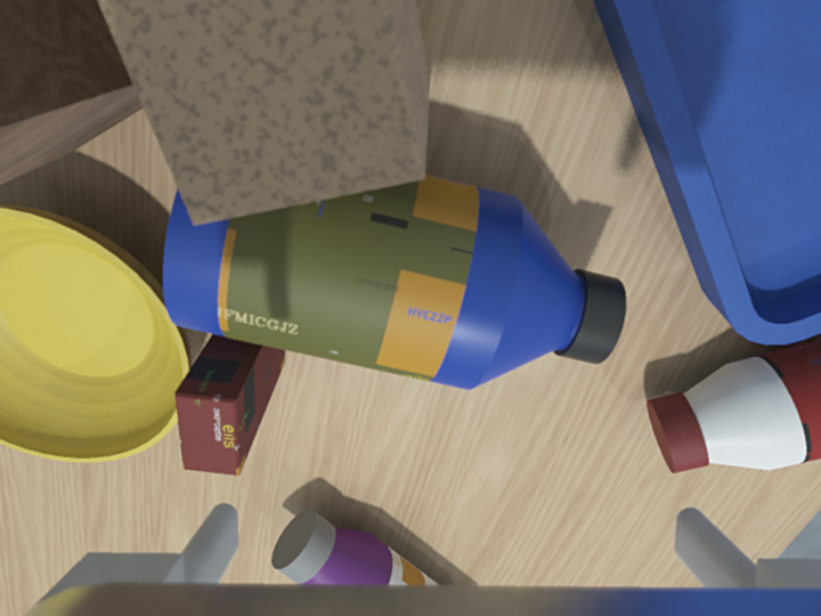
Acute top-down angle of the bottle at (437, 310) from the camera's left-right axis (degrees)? ~14 degrees
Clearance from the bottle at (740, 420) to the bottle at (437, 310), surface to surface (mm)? ~48 mm
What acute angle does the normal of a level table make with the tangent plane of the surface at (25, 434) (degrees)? ~20 degrees
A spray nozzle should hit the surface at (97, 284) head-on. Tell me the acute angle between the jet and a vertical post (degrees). ~0 degrees
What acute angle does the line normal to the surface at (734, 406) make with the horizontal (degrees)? ~29 degrees
